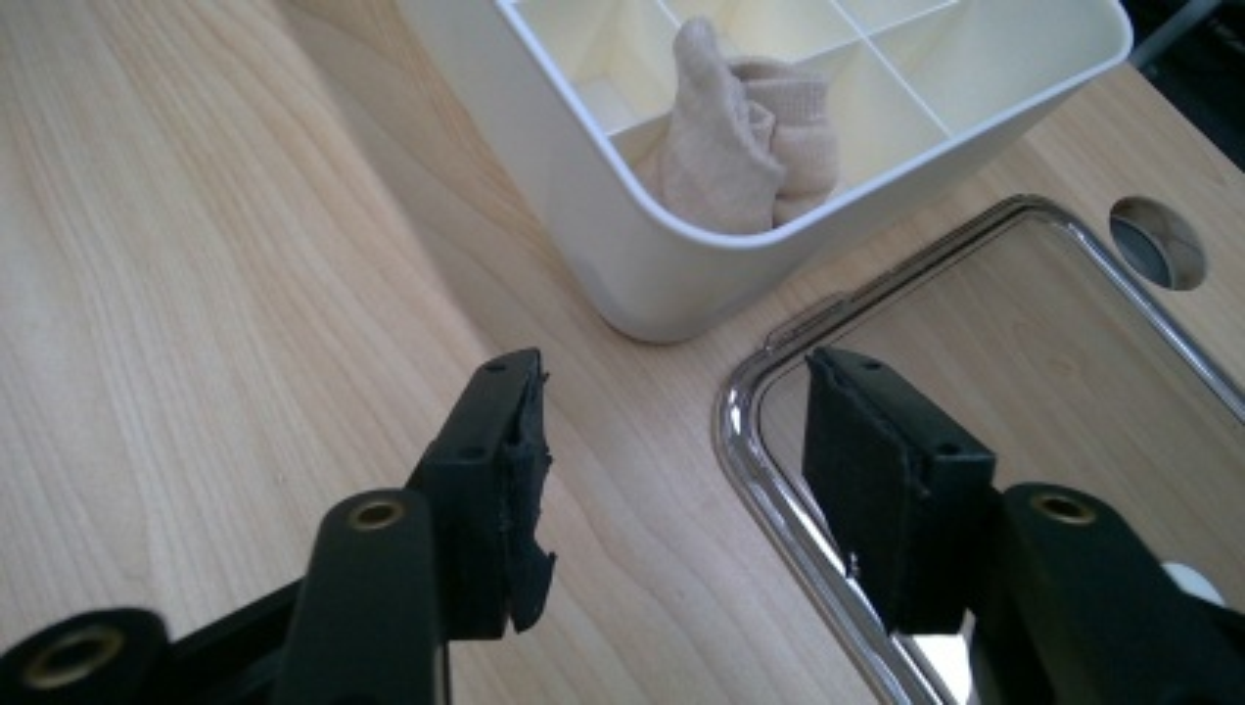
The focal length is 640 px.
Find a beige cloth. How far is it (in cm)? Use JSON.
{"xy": [741, 168], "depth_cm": 16.6}
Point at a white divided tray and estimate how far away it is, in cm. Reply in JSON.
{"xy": [949, 71], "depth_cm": 26.2}
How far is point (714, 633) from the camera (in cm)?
18.7
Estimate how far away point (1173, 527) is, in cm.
23.0
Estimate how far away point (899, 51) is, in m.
0.249
